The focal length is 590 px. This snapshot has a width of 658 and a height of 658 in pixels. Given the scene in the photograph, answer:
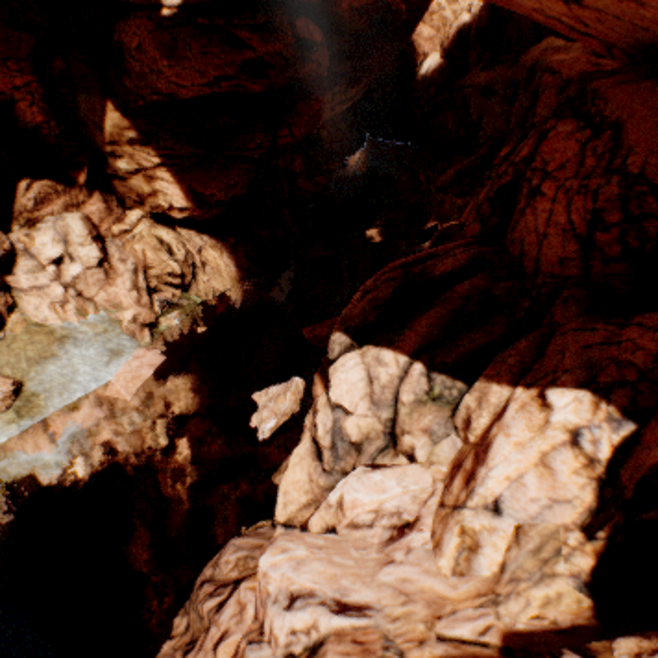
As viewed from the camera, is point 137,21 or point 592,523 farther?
point 137,21

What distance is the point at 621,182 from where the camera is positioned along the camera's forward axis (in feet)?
31.0

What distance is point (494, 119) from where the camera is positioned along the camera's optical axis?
43472 mm

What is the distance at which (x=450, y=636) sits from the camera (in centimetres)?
672

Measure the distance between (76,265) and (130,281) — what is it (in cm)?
253

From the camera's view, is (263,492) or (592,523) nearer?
(592,523)

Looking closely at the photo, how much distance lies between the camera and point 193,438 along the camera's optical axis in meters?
19.6

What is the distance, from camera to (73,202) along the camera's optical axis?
27.3 metres

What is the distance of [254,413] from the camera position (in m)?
20.4

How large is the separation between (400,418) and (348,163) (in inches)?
1898

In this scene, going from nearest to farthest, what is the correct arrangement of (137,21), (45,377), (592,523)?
(592,523)
(45,377)
(137,21)

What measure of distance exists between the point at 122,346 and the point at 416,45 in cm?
4261

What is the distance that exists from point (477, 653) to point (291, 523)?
20.7 feet

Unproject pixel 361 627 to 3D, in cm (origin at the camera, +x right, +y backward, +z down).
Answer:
(35, -701, 348)

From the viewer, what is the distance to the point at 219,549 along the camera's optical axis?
49.4 ft

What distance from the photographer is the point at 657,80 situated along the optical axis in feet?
34.3

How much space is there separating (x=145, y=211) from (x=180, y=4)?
386 inches

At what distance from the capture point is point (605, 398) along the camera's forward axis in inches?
315

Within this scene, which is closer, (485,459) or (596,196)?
(485,459)

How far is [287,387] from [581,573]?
1438cm

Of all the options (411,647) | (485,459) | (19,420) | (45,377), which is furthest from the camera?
(45,377)

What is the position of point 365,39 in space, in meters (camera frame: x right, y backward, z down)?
(2.02, -34.83, -17.18)

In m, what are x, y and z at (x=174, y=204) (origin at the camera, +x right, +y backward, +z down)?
(-7.79, -29.03, -6.25)
